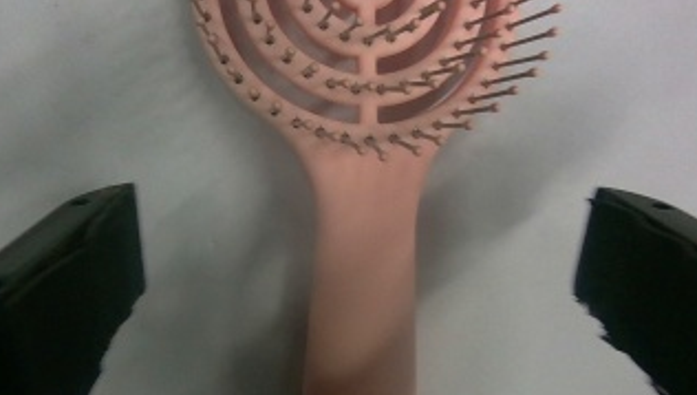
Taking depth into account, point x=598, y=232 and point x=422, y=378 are 64 millimetres apart.
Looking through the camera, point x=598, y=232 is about 89 millimetres away.
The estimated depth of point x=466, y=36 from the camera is 103 millimetres.
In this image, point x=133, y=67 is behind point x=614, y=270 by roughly 20 millimetres.
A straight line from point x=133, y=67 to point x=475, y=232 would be 92 millimetres long.
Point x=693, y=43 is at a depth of 125 millimetres.
